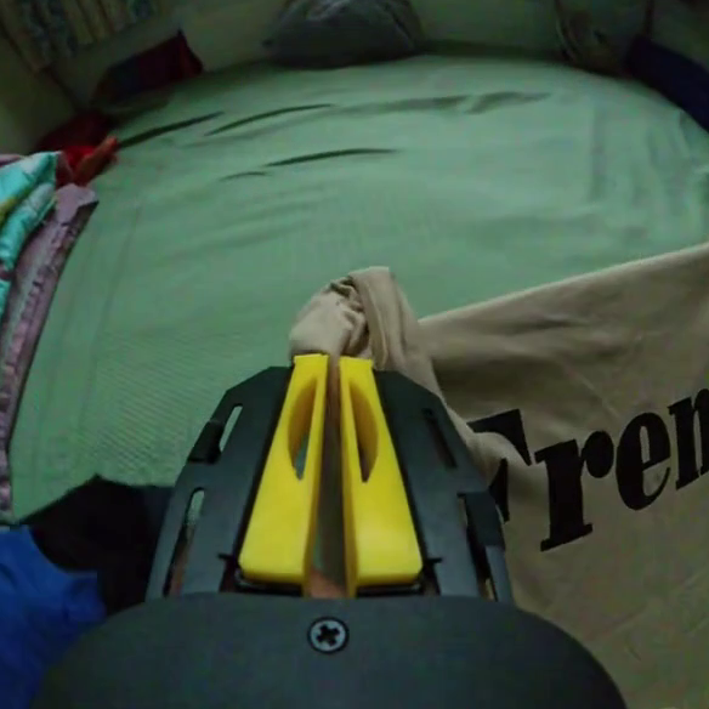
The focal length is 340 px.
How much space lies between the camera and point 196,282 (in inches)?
19.69

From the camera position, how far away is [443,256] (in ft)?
1.56

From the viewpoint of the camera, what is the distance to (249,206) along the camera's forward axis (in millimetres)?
580

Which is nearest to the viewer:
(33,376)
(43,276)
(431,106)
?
(33,376)

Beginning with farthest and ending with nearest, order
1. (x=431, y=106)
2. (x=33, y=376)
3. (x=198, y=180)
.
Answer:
1. (x=431, y=106)
2. (x=198, y=180)
3. (x=33, y=376)

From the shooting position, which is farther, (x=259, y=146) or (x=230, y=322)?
(x=259, y=146)

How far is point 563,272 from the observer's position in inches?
17.75

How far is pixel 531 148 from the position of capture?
0.65 m

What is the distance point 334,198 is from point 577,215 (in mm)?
439

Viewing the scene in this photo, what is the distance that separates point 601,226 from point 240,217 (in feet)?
2.13

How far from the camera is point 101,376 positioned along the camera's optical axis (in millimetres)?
434

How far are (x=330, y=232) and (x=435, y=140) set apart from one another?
0.38m

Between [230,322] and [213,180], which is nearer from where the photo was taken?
[230,322]

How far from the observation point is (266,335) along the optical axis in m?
0.43

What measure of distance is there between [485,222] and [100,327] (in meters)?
0.66

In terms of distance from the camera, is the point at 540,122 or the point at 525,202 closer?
the point at 525,202

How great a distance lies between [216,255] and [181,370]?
212 mm

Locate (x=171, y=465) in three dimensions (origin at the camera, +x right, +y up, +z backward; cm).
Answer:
(-22.1, -13.2, -36.1)

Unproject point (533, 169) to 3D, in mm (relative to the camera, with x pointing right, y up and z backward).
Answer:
(373, 387, -602)

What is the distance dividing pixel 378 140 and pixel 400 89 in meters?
0.37

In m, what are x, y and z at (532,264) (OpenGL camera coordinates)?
(0.263, 0.136, -0.461)

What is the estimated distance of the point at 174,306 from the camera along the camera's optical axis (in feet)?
1.58

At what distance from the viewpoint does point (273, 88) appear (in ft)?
3.01
